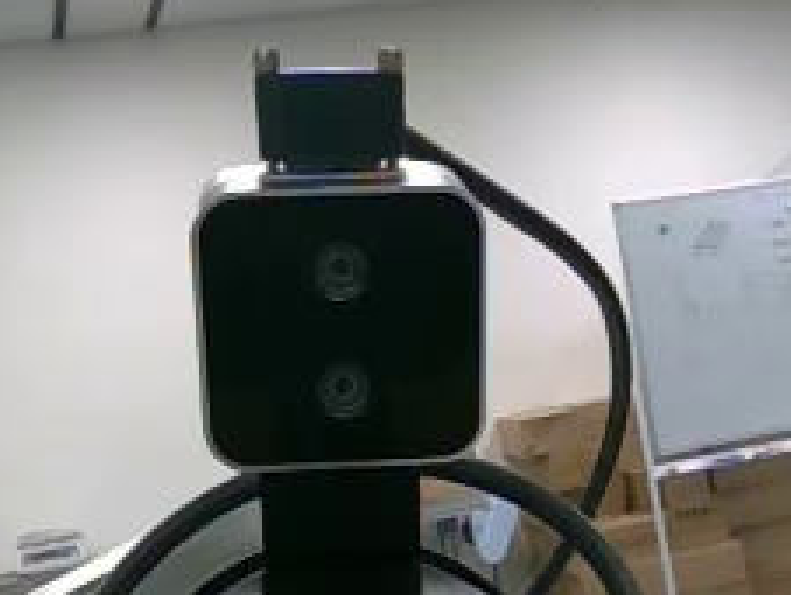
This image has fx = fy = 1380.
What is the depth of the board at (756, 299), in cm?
487.9
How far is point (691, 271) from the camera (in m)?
4.811
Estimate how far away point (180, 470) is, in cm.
500.8
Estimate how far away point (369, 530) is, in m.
0.219
